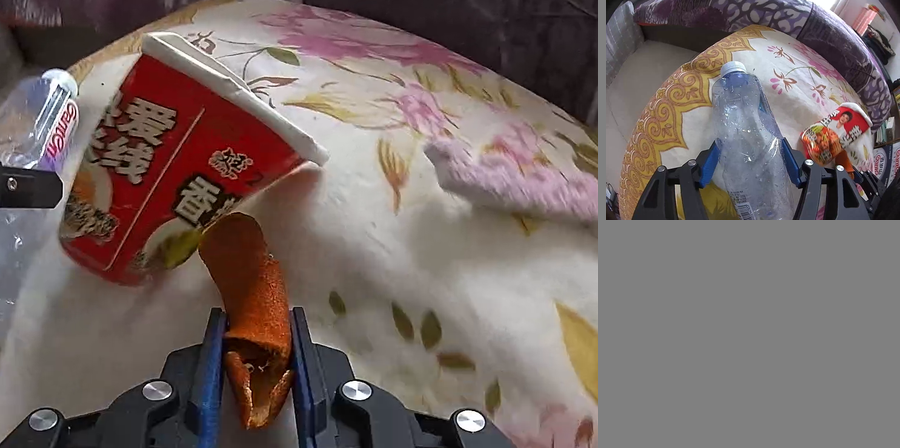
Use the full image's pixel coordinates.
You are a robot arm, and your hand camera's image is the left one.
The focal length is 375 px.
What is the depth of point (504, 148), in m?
0.157
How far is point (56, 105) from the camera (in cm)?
18.5
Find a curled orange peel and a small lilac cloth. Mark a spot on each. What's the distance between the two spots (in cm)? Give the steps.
Curled orange peel: at (253, 294), depth ~ 11.8 cm
Small lilac cloth: at (532, 179), depth ~ 13.0 cm
Offset across the image ~ 12.8 cm
Depth offset = 13.0 - 11.8 = 1.2 cm
Straight-line distance = sqrt(offset across the image**2 + depth offset**2) = sqrt(12.8**2 + 1.2**2) = 12.9 cm
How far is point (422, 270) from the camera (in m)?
0.126
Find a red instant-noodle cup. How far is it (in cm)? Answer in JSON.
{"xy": [187, 173], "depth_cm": 12.0}
